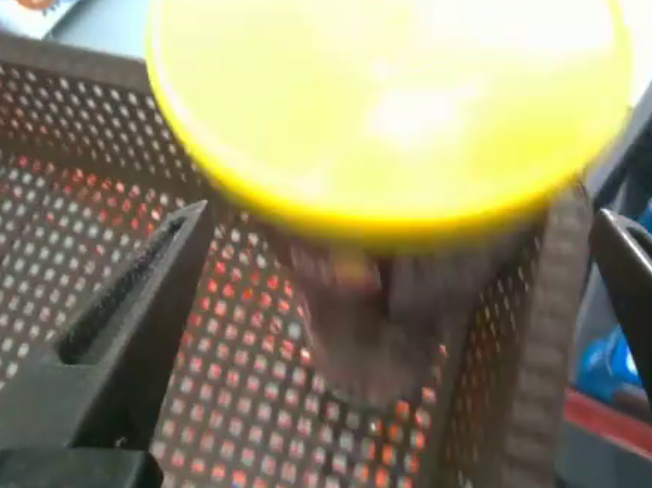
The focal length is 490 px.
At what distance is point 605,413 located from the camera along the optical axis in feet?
1.491

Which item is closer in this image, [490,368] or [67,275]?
[490,368]

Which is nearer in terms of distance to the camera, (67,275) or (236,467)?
(236,467)

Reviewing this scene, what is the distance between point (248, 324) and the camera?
10.95 inches

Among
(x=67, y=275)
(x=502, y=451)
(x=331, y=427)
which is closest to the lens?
(x=502, y=451)

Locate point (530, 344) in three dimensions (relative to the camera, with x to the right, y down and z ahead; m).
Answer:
(0.076, 0.037, 0.174)

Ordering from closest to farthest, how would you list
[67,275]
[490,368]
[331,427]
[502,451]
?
[502,451] → [490,368] → [331,427] → [67,275]

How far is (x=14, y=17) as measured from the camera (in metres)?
1.059

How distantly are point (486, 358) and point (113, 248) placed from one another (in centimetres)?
22.9

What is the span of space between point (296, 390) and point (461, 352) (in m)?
0.089

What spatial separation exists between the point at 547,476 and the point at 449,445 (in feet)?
0.234

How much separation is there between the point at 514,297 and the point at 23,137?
12.91 inches

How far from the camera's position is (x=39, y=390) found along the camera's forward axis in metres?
0.077

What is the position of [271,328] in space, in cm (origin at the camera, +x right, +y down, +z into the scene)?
(-3.0, 4.8, 27.5)

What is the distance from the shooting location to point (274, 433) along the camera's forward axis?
9.86 inches

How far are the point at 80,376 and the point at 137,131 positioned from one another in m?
0.239

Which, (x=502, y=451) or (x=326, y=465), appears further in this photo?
(x=326, y=465)

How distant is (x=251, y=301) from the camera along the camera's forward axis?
0.931 feet

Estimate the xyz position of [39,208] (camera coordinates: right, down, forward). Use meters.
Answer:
(-0.186, -0.023, 0.329)

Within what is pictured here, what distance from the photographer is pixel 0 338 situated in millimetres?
295

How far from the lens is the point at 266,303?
28.3 centimetres

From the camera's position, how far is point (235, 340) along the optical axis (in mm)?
275

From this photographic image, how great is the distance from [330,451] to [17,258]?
9.01 inches
